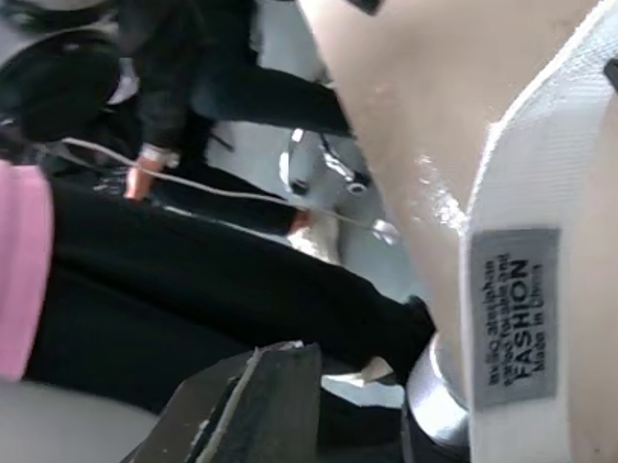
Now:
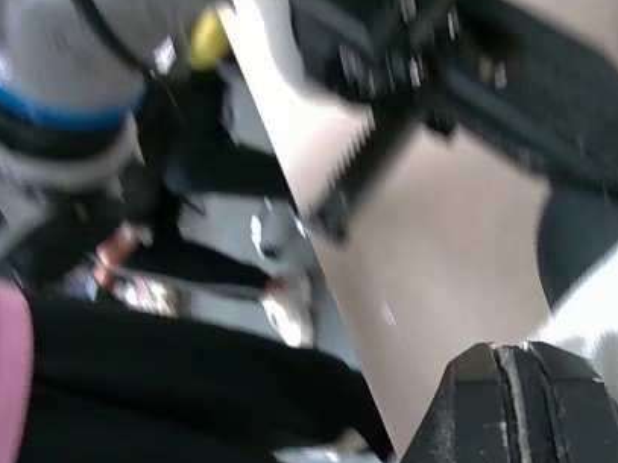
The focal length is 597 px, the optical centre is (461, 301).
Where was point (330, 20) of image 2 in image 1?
out of view
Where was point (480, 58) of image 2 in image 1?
out of view
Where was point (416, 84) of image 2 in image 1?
out of view
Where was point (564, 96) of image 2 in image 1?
out of view
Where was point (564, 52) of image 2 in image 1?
out of view
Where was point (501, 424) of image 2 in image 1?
on the gripper
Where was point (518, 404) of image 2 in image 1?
on the gripper
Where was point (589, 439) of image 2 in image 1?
on the gripper
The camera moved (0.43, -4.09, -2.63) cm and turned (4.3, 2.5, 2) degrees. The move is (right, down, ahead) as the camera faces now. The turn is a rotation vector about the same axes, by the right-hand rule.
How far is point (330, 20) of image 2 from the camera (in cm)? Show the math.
In image 1: out of view, so can't triangulate
Estimated depth ≈ 12.0 cm
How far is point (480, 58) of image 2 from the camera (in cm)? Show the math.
In image 1: out of view, so can't triangulate
Estimated depth ≈ 13.0 cm
